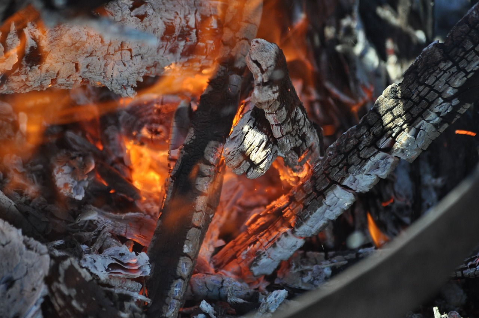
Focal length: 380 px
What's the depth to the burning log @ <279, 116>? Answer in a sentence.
In camera coordinates, the burning log @ <279, 116> has a depth of 0.365 metres.

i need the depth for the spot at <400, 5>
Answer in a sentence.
The spot at <400, 5> has a depth from the camera of 0.503 metres.

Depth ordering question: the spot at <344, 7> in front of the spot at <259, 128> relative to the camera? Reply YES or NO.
NO

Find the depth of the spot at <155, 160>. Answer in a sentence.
From where the picture was taken, the spot at <155, 160> is about 0.526 metres away.

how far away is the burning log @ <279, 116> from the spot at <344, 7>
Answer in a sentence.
As the crow flies, the spot at <344, 7> to the burning log @ <279, 116> is 0.247 metres.

